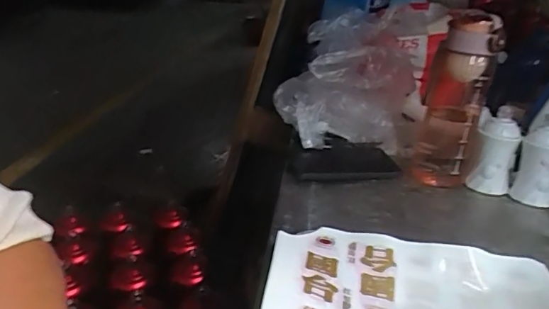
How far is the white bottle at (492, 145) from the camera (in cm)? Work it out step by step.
Endpoints: (507, 105), (484, 194)
Real span ≈ 13.1 cm
Span in the image = √((507 − 484)² + (194 − 105)²) = 92 px
Focal length ≈ 480 px
Distance from the camera = focal length × real span / span in the image = 480 × 13.1 / 92 = 68.3 cm
